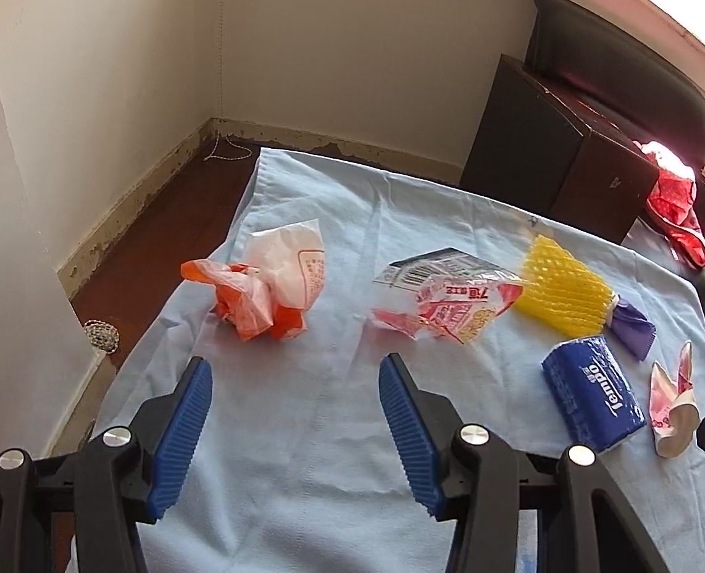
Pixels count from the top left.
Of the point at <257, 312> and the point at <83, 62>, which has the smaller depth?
point at <257, 312>
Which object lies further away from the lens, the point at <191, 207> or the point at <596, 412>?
point at <191, 207>
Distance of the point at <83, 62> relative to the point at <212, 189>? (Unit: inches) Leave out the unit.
23.1
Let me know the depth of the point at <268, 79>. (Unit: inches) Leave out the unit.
44.9
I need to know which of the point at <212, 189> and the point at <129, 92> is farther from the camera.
point at <212, 189>
